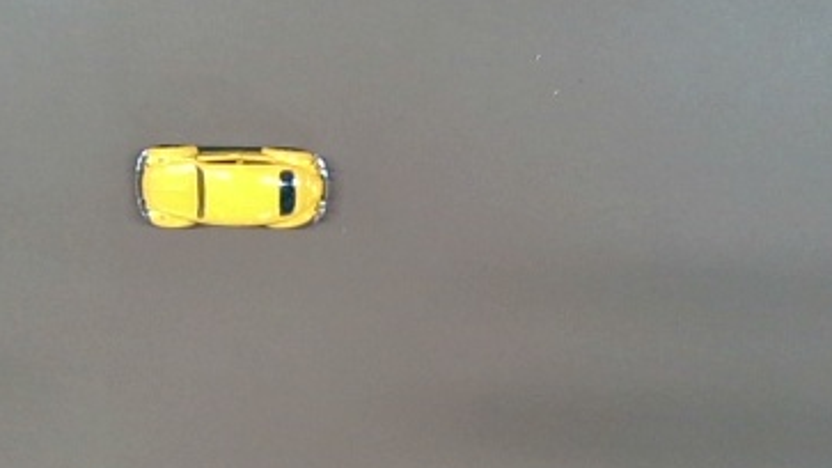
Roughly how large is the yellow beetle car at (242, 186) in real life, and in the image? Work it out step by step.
Real size ≈ 11.2 cm
Edges: (135, 185), (328, 188)
Size in pixels = √((328 - 135)² + (188 - 185)²) = 193 px
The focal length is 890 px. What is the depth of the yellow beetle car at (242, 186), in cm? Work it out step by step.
Depth = focal length · real size / size in pixels = 890 · 11.2 / 193 = 51.6 cm
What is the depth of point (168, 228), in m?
0.544
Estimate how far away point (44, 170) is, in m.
0.534
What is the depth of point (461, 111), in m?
0.521
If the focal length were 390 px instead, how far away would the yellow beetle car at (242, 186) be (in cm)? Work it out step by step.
Depth = focal length · real size / size in pixels = 390 · 11.2 / 193 = 22.6 cm
